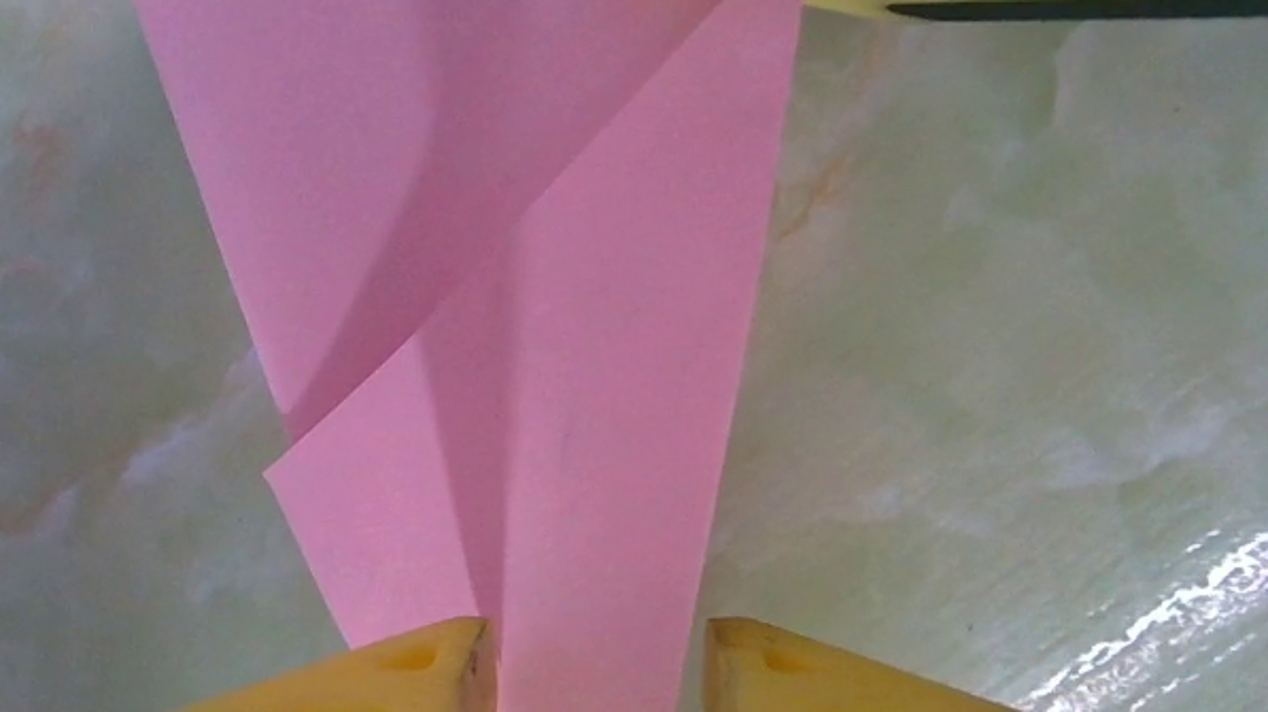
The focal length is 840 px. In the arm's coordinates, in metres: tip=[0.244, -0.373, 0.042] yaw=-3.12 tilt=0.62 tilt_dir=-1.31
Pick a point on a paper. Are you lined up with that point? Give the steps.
Paper: pixel (483, 149)
Where the gripper would land if lowered straight down: (628, 567)
Gap right in the image ≈ -0.021 m
Gap up in the image ≈ 0.060 m
Image right, in the arm's axes = (cos(yaw), sin(yaw)) = (cos(-3.12), sin(-3.12)) = (-1.000, -0.022)
Image up, in the arm's axes = (-sin(yaw), cos(yaw)) = (0.022, -1.000)
Move = gap right × image right + gap up × image up = -0.021 × (-1.000, -0.022) + 0.060 × (0.022, -1.000) = (0.022, -0.060) m
Target = tip + move = (0.244, -0.373) + (0.022, -0.060) = (0.266, -0.433) m
Distance to move = √(0.022² + (-0.060)²) = 0.064 m
Lined up (within 0.02 m)? 0.064 ≥ 0.02, so no
